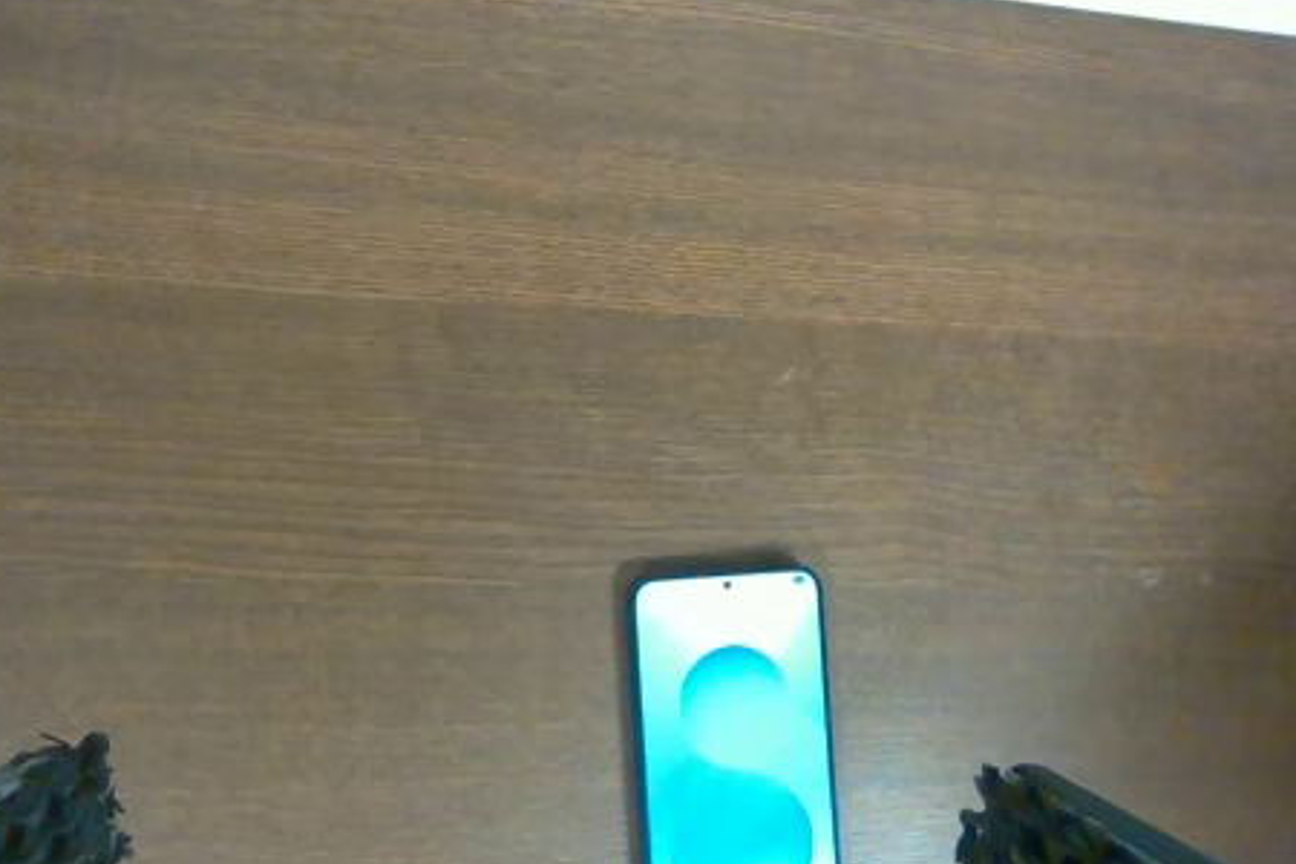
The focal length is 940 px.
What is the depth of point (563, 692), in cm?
34.9
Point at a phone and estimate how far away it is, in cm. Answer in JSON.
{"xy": [735, 738], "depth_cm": 35.0}
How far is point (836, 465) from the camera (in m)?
0.376
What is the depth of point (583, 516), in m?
0.355
